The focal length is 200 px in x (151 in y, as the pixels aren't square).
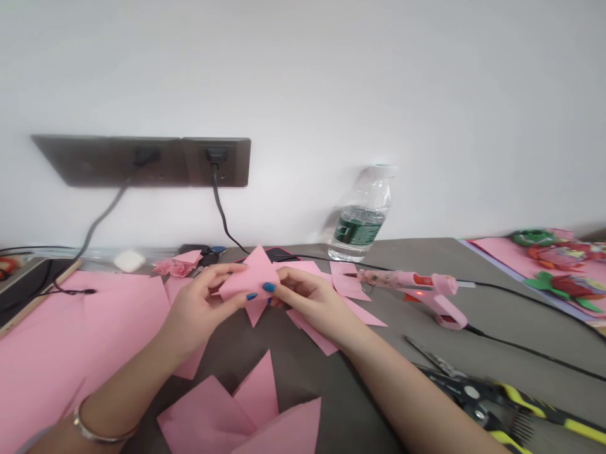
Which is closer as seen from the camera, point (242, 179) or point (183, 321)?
point (183, 321)

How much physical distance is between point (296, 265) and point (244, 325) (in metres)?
0.15

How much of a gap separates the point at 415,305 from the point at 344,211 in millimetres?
204

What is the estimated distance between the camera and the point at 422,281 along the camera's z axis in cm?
30.5

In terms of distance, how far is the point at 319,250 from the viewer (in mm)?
441

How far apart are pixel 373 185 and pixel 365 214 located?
0.193ft

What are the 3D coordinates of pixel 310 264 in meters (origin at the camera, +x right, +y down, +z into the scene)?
(0.010, 0.089, 0.370)

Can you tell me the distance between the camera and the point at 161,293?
0.24 metres

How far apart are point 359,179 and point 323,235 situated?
0.551 ft

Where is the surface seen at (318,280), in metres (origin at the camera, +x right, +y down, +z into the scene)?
(0.015, 0.082, 0.247)

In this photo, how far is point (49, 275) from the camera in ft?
0.84

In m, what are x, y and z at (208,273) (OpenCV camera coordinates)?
(-0.104, 0.072, 0.203)

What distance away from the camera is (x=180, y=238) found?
0.35 m

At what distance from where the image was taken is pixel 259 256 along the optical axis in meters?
0.26

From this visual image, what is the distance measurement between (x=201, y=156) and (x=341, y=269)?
0.33 meters

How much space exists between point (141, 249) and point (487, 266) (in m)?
0.66

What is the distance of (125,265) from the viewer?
263mm

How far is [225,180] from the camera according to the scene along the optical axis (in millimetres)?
261

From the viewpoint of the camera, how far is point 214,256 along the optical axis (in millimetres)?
342
